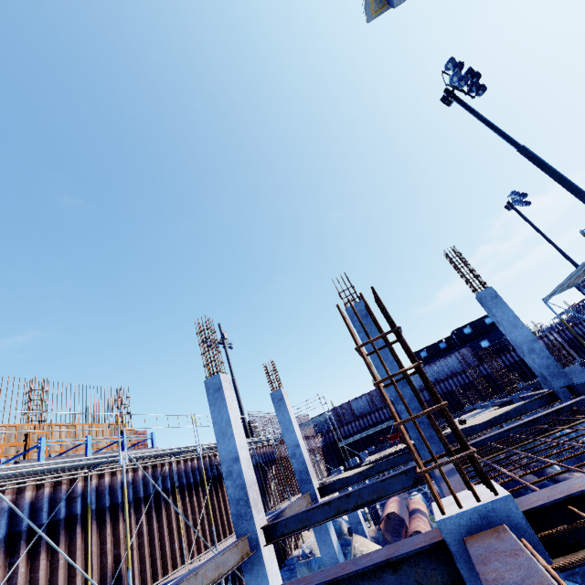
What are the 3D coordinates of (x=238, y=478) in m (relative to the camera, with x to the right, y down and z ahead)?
(-1.46, 4.98, 7.84)

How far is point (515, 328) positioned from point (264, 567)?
11.3 meters

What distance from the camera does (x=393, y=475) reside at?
6.75 metres

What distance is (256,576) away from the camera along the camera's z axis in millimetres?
6859

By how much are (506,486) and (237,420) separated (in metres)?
11.8

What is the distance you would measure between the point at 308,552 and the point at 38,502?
12398 mm

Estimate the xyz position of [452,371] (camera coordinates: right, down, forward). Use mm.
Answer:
(19127, 9427, 34875)

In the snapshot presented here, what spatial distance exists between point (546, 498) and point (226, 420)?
770 cm

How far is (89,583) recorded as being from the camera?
27.8 feet

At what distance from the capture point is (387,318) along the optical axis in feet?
11.2

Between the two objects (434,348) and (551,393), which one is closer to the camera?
(551,393)

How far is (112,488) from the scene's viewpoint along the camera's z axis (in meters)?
10.6

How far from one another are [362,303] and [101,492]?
1104cm

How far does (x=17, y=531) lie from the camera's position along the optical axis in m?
7.81

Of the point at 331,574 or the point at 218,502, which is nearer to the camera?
the point at 331,574

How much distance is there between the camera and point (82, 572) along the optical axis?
7219mm

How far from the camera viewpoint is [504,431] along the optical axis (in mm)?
6469

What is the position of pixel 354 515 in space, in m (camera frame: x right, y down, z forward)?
(3.13, 11.34, 14.84)

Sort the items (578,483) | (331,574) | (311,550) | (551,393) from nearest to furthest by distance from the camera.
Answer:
(578,483) < (331,574) < (551,393) < (311,550)

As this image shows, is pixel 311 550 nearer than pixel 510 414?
No

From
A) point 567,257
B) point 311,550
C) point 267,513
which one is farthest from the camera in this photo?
point 567,257

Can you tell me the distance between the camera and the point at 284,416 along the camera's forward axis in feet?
42.6

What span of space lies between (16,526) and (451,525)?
11217 millimetres
